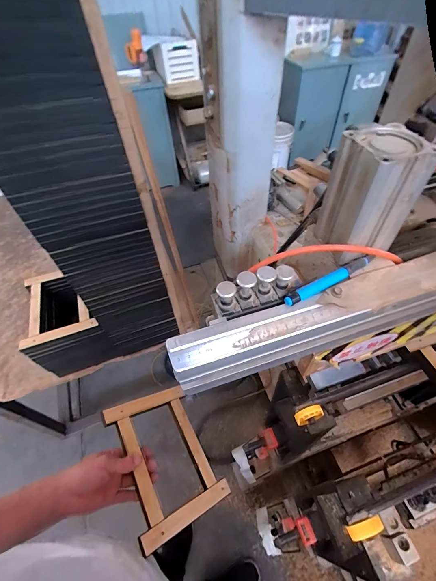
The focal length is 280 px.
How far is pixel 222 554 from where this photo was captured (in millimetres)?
1112

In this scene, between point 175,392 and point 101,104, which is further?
point 175,392

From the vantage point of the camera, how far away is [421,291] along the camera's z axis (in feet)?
0.968

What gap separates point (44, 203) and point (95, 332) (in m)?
0.392

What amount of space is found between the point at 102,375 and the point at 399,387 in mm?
1518

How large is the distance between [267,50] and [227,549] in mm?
1624

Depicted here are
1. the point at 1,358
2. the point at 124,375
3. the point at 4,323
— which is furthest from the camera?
the point at 124,375

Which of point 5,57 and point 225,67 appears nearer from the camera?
point 5,57

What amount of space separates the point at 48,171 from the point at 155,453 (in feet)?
4.405

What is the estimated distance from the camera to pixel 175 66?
2.218 m

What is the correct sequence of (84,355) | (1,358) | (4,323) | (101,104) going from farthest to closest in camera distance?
(4,323)
(1,358)
(84,355)
(101,104)

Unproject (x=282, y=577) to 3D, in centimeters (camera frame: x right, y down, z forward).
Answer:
(25.5, 112.6, 107.9)

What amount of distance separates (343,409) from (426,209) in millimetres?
535

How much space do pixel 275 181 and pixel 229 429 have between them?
1167 millimetres

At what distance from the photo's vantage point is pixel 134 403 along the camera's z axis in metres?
0.586

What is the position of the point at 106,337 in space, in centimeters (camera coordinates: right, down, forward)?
(-30.5, 13.2, 78.7)

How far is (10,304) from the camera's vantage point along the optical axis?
1.100 meters

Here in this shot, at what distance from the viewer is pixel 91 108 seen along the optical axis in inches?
15.32

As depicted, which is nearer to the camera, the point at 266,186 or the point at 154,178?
the point at 154,178

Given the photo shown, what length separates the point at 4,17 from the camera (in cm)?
31.7

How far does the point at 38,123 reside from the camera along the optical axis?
37.2cm

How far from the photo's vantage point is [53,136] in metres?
0.388

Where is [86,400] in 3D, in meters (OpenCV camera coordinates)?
(-0.733, 0.617, 1.601)
